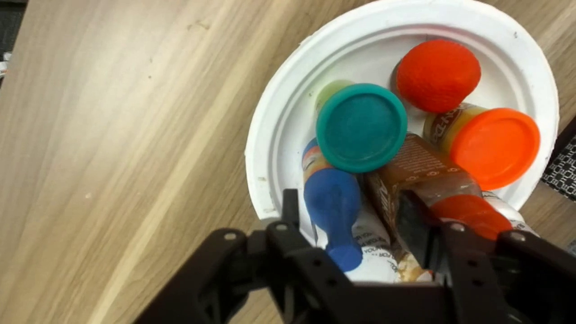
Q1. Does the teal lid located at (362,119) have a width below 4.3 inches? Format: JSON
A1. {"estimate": true}

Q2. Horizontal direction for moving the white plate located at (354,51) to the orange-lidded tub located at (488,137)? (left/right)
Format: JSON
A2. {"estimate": "right"}

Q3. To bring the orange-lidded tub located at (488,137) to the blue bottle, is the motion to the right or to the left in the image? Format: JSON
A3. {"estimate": "left"}

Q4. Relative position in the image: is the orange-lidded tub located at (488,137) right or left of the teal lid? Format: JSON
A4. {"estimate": "right"}

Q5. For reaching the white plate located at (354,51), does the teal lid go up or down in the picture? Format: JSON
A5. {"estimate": "up"}

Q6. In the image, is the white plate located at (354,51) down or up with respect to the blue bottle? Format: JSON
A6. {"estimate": "up"}

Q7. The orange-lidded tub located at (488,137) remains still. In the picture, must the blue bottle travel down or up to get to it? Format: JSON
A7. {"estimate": "up"}

